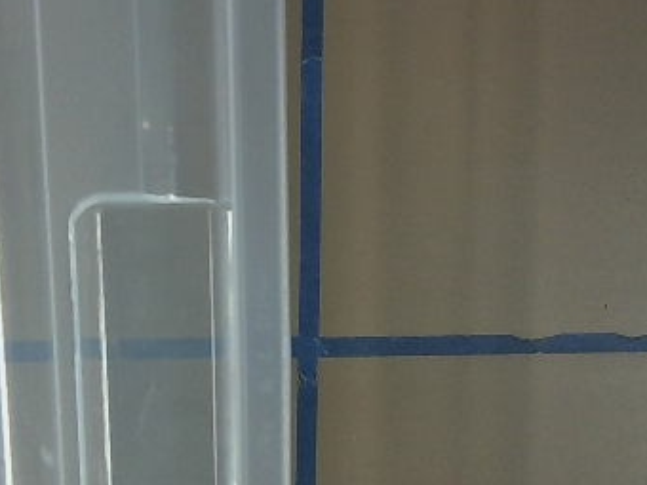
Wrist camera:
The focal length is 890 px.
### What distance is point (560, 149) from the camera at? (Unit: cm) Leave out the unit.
43.7

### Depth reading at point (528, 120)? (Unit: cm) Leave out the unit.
43.2

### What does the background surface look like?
A flat, grey-brown surface with faint streaks

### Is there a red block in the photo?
No

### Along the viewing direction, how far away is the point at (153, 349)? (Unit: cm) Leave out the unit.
41.6

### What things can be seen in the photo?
A clear plastic container and blue tape lines

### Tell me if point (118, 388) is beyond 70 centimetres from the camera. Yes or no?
no

